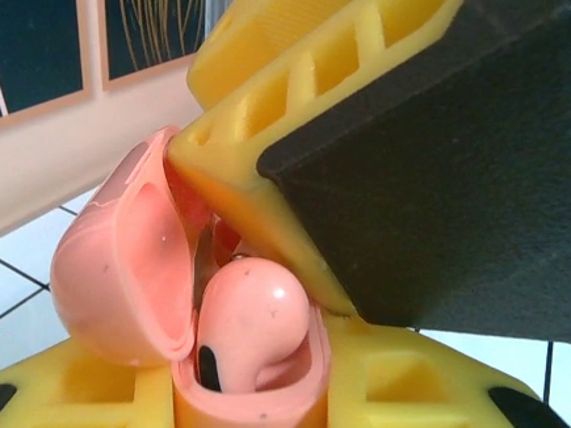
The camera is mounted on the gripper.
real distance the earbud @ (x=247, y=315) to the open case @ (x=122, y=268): 2 cm
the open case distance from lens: 7 cm
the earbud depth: 7 cm
